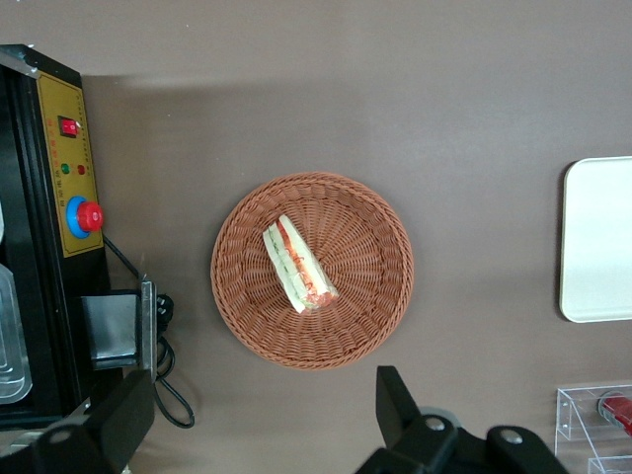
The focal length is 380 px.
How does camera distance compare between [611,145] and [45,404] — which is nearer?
[45,404]

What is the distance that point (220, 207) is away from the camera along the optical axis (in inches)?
23.20

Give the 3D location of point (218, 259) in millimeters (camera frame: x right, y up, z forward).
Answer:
(-143, -25, 547)

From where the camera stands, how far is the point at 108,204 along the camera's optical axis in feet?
1.917

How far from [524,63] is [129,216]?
2.102 feet

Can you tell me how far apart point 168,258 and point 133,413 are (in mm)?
508

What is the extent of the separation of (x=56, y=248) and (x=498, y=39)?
66.7 centimetres

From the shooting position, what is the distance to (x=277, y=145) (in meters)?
0.577

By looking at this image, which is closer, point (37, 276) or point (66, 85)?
point (37, 276)

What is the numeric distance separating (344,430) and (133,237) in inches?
18.45

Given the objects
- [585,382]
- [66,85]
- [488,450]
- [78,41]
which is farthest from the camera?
[585,382]

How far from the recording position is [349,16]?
55.3 centimetres

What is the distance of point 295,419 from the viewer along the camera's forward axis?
0.644m

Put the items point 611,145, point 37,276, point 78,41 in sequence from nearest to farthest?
point 37,276 < point 78,41 < point 611,145

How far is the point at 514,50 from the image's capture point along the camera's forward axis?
0.565 m

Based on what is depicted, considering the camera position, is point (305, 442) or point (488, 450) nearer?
point (488, 450)

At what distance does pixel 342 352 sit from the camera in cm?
58.3

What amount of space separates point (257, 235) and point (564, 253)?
48.9 cm

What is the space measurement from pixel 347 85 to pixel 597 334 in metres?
0.577

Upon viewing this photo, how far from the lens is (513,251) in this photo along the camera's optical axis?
2.003 ft

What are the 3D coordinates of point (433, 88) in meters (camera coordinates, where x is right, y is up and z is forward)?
(0.171, 0.230, 0.570)

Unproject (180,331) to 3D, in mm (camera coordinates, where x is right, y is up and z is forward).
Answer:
(-224, -144, 617)

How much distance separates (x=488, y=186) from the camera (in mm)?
594
